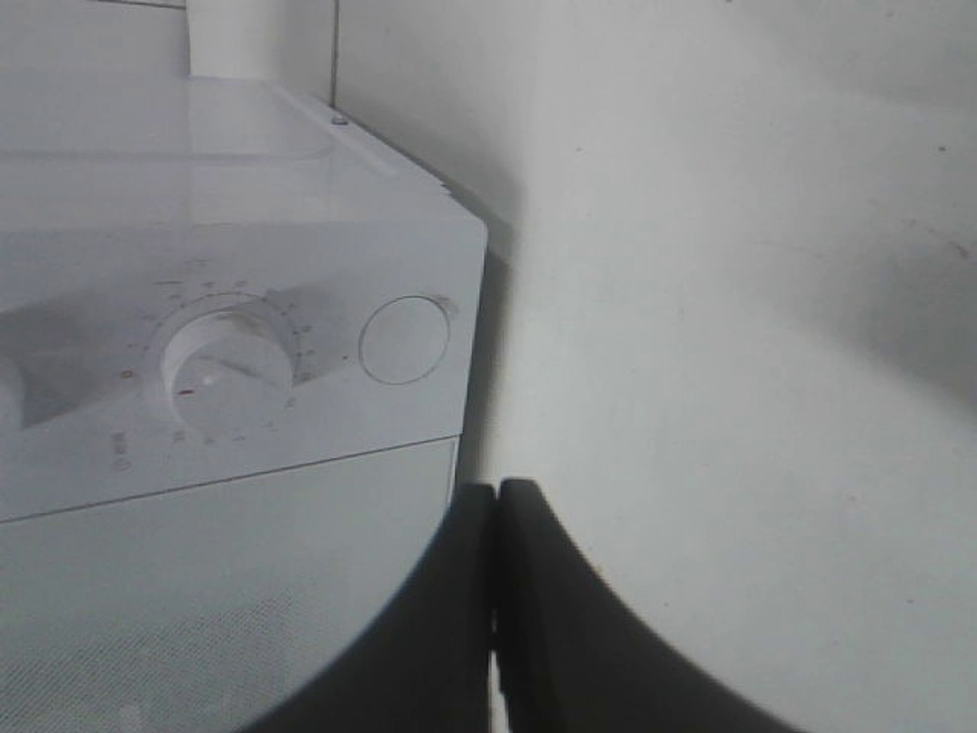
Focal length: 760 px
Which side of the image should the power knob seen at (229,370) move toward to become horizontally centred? Right
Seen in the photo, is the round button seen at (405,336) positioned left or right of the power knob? Right
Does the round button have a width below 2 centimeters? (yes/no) No
